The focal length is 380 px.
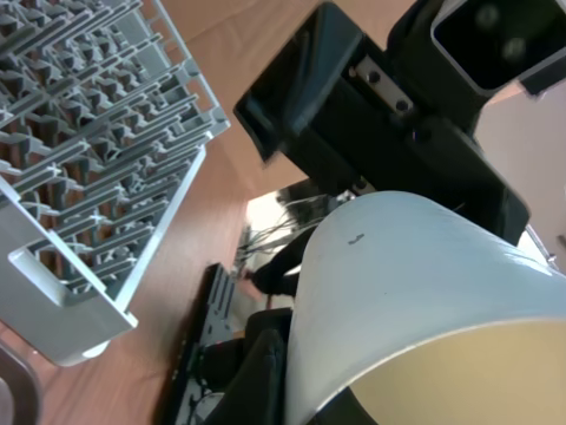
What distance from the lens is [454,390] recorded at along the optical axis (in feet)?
0.37

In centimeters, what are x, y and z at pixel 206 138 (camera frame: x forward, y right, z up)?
(65.7, -13.0, 12.6)

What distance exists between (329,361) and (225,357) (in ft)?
1.53

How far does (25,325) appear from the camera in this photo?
33.0 cm

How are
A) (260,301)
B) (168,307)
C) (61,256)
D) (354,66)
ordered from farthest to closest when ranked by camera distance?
(260,301) → (168,307) → (61,256) → (354,66)

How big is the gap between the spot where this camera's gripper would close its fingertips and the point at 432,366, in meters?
0.05

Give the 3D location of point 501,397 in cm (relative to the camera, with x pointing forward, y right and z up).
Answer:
(10.7, 6.2, -5.2)

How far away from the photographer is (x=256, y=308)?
2.455 ft

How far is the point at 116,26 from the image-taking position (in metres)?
0.62

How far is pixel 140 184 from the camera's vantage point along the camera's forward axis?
55.1 cm

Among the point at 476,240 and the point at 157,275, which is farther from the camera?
the point at 157,275

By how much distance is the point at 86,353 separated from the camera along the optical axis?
0.36m

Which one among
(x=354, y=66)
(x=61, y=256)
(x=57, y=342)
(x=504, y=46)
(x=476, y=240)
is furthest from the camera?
(x=57, y=342)

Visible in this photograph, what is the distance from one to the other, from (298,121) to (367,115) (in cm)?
8.2

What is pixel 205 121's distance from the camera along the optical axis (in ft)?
2.27

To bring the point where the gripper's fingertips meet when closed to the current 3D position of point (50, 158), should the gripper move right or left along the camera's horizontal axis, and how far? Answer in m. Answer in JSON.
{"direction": "left", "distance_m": 0.232}

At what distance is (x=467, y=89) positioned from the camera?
17.2 cm

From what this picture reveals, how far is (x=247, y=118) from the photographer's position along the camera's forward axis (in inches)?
6.11

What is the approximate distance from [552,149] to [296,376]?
13.500 feet

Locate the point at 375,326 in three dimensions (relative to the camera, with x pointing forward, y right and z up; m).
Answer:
(0.065, 0.016, -0.019)

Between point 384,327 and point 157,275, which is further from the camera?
point 157,275

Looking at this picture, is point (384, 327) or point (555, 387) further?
point (555, 387)

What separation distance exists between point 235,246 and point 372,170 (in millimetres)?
642

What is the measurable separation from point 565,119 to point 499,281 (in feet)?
13.24

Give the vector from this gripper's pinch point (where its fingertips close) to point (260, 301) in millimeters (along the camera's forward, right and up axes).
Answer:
(675, -45, -145)

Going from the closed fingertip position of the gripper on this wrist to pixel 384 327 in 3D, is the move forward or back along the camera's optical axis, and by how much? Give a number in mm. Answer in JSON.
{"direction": "back", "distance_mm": 32}
